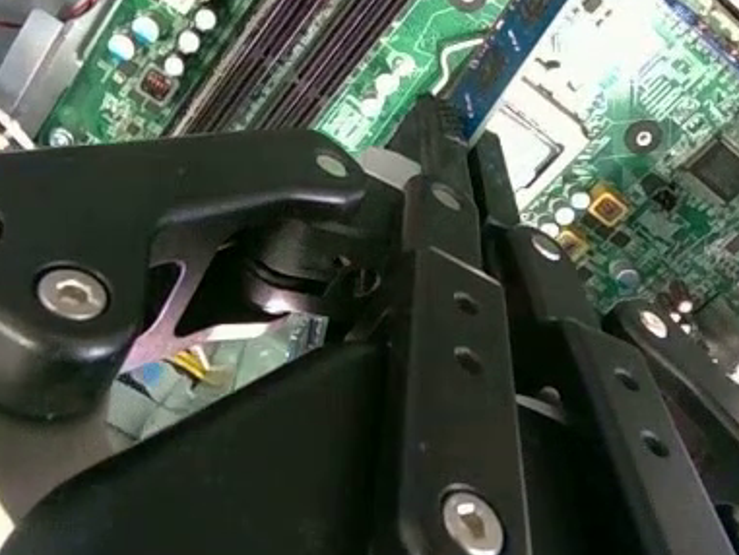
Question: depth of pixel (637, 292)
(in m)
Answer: 0.277 metres from the camera.

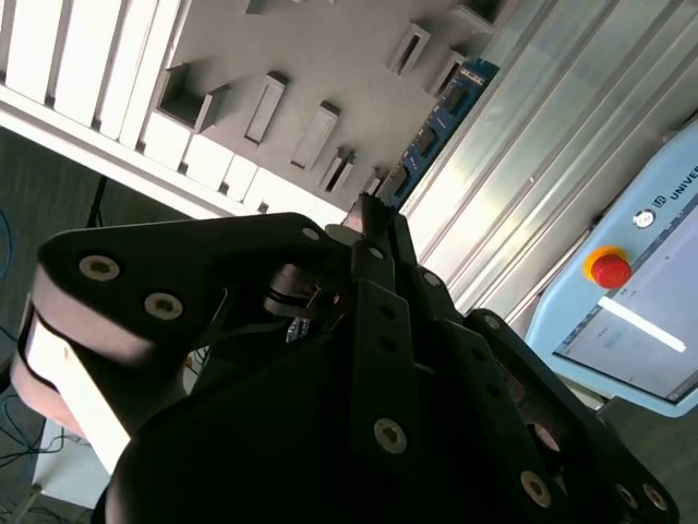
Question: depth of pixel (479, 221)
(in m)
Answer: 0.403 metres from the camera.

